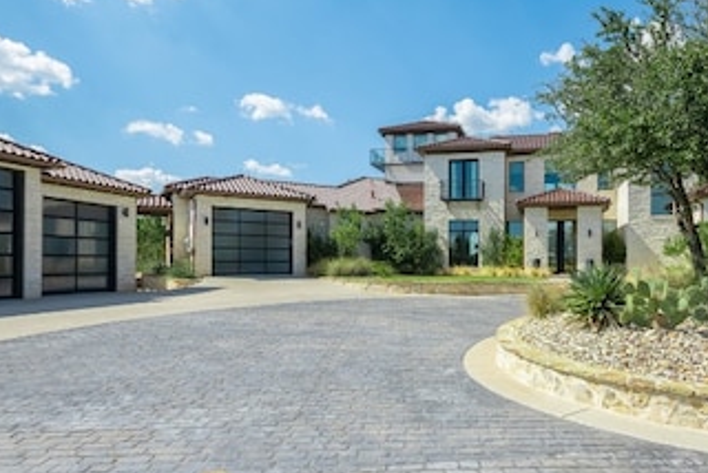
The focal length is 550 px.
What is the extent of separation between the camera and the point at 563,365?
19.2 ft

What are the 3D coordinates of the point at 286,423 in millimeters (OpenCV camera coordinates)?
(-577, 1804, 5439)

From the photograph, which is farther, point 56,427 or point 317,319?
point 317,319

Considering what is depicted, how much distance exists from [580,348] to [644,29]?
5003 millimetres

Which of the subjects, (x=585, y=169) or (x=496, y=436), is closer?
(x=496, y=436)

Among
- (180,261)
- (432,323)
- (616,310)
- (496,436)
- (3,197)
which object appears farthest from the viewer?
(180,261)

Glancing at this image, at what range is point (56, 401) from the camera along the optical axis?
6540mm

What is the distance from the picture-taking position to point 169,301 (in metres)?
16.8

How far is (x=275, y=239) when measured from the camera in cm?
2645

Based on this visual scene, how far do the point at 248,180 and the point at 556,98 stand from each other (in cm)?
2118

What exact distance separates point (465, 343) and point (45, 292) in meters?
15.0

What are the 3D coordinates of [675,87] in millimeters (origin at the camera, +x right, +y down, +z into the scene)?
(3919, -1811, 6026)

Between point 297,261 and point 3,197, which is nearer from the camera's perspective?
point 3,197

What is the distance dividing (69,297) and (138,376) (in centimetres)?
1201

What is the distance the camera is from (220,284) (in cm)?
2198

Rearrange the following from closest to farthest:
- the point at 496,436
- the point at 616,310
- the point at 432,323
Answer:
the point at 496,436, the point at 616,310, the point at 432,323

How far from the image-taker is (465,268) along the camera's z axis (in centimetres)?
2681

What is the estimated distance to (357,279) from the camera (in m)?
22.2

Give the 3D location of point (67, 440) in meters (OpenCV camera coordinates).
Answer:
(-2.37, 1.78, 5.25)

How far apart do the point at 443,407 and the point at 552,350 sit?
191 centimetres

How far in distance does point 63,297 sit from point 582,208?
19807 millimetres

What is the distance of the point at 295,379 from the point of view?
7121 millimetres

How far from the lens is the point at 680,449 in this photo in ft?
13.9
